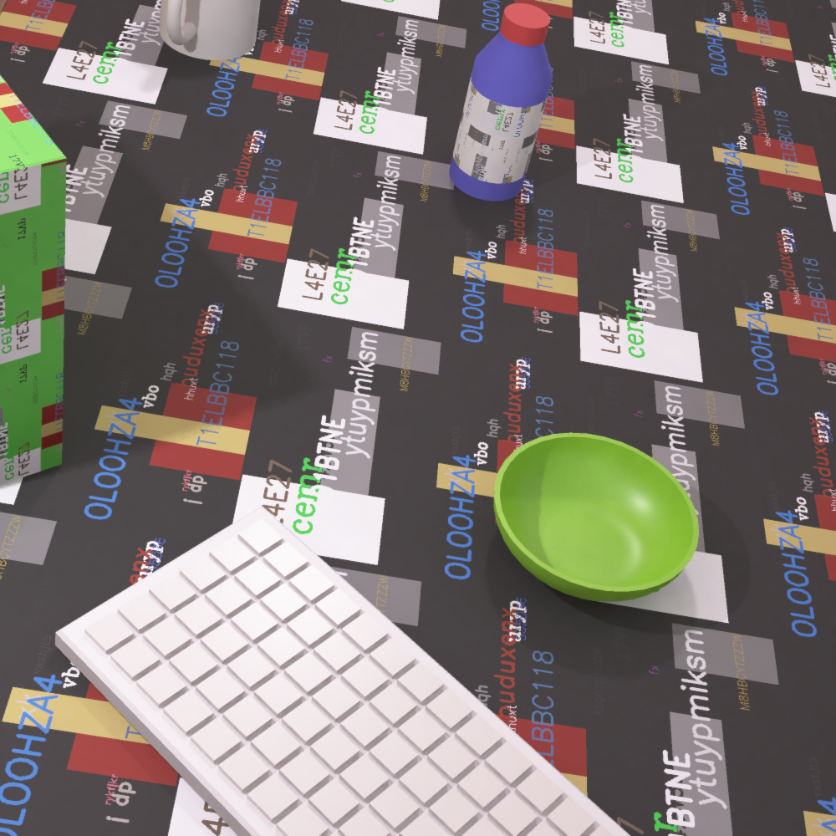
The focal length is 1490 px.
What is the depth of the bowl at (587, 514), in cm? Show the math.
Actual size ~ 10.9 cm
Endpoints: (498, 475), (689, 560)
Size in the image = sqrt((689 - 498)**2 + (560 - 475)**2) = 209 px
Distance from the camera = focal length * actual size / size in the image = 1490 * 10.9 / 209 = 77.7 cm
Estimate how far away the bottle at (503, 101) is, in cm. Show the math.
Actual size ~ 5.1 cm
Endpoints: (467, 92), (543, 111)
Size in the image = sqrt((543 - 467)**2 + (111 - 92)**2) = 78 px
Distance from the camera = focal length * actual size / size in the image = 1490 * 5.1 / 78 = 97.4 cm
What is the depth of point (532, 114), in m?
0.982
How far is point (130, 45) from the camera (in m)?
1.081
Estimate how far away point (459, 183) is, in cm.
102.5
